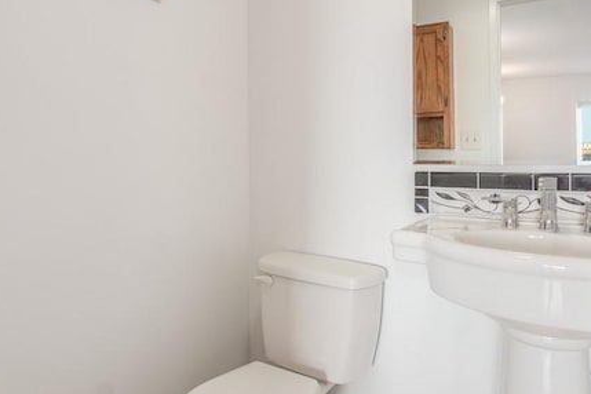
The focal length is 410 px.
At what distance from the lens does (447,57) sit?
1227 mm

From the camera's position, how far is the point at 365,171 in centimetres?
136

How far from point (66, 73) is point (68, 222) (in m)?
0.38

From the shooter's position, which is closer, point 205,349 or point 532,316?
point 532,316

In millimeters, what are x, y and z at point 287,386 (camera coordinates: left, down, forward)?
(17, 532, 1197)

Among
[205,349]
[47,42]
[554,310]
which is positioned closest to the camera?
[554,310]

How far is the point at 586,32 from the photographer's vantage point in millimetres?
1030

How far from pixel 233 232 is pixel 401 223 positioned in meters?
0.65

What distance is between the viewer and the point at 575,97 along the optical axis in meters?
1.03

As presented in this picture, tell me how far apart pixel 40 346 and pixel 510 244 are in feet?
3.89

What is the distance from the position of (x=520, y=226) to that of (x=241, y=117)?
1059 millimetres

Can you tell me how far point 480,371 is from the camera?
47.2 inches

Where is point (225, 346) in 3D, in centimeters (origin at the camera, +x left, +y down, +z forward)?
(25, 55, 160)

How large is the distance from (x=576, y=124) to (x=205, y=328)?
1353mm

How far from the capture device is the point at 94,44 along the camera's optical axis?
3.70 ft

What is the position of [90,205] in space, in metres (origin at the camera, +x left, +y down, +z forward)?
(0.54, 0.02, 1.15)

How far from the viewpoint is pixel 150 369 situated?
1339 mm

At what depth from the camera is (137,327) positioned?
4.24 ft

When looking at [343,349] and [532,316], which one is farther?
[343,349]

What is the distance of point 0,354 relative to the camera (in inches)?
39.6

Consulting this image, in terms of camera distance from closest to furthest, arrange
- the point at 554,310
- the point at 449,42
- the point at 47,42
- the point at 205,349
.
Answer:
the point at 554,310
the point at 47,42
the point at 449,42
the point at 205,349

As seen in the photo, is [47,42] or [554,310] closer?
[554,310]

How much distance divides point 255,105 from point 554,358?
1.26 meters
